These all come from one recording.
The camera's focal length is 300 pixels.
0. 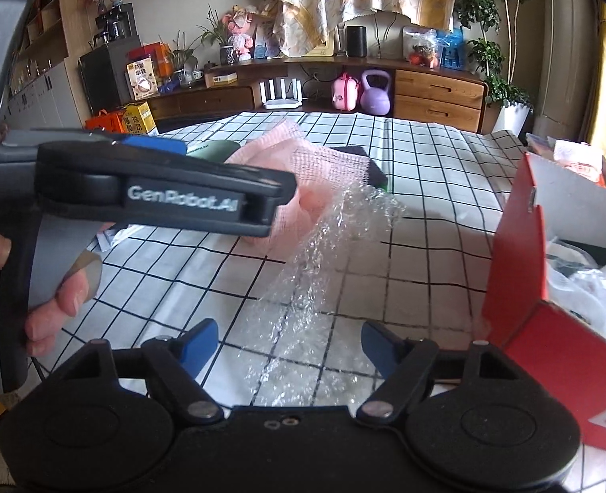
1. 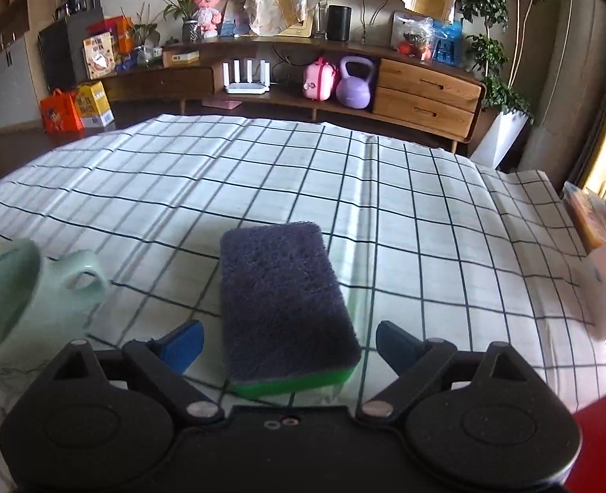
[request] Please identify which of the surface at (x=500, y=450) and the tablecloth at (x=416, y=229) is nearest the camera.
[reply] the surface at (x=500, y=450)
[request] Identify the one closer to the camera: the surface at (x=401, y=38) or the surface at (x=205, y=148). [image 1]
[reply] the surface at (x=205, y=148)
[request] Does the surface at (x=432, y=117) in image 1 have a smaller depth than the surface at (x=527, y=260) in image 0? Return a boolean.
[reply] false
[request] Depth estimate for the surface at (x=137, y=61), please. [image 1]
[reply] roughly 55.6 inches
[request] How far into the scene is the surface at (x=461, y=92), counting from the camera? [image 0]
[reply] roughly 49.1 inches
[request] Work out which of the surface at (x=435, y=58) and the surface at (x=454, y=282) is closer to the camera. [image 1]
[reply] the surface at (x=454, y=282)
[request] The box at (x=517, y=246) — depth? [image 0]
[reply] roughly 6.8 inches
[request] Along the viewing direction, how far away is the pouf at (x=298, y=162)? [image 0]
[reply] roughly 9.0 inches
